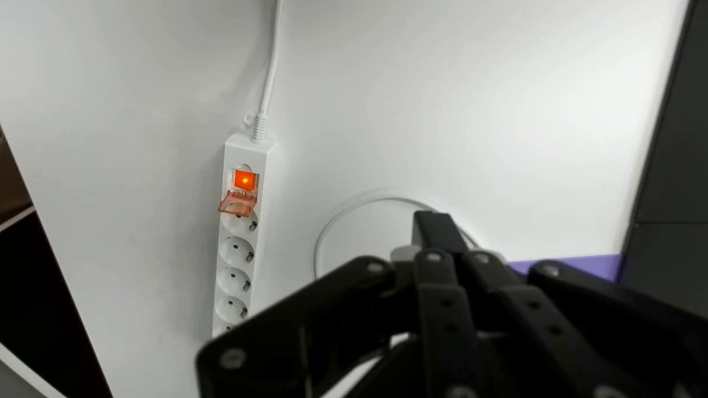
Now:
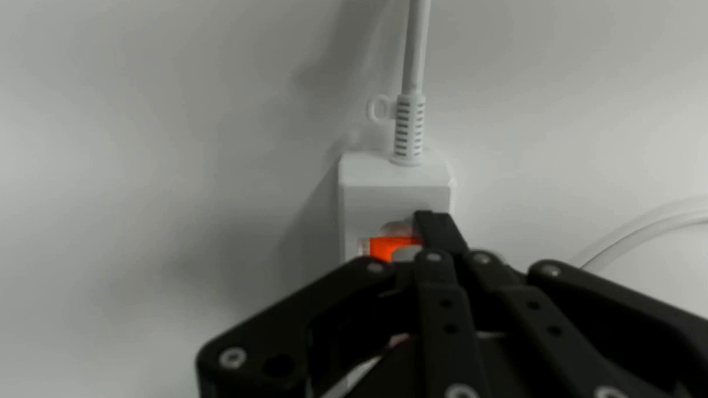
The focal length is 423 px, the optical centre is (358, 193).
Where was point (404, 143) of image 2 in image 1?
[256, 133]
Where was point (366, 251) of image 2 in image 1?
[233, 176]
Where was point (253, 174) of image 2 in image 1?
[195, 133]
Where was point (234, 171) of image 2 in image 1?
[187, 130]
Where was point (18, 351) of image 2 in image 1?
[62, 197]
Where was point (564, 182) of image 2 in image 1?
[334, 167]
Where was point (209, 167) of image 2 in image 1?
[176, 126]
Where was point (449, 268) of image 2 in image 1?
on the gripper
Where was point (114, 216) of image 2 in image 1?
[127, 139]
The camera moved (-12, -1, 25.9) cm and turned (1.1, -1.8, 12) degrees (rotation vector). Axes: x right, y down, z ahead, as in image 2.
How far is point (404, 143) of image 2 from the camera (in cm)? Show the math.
In image 1: (256, 133)
Lens distortion: small
Corrected for the turn = (256, 133) rotated by (-1.1, 1.8, -12) degrees = (261, 163)
Shift in x = 261 - 404 = -143 px
Pixels from centre = 261 - 358 = -97 px
Depth = (focal length * move right - pixels from centre * move ahead) / shift = (423 * (-12) - (-97) * 25.9) / (-143) = (-5076 - (-2512.3)) / (-143) = -2563.7 / (-143) = 17.9 cm
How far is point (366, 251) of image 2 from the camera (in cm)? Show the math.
In image 1: (233, 176)
Lens distortion: small
Corrected for the turn = (233, 176) rotated by (-1.1, 1.8, -12) degrees = (247, 209)
Shift in x = 247 - 366 = -119 px
Pixels from centre = 247 - 358 = -111 px
Depth = (focal length * move right - pixels from centre * move ahead) / shift = (423 * (-12) - (-111) * 25.9) / (-119) = (-5076 - (-2874.9)) / (-119) = -2201.1 / (-119) = 18.5 cm
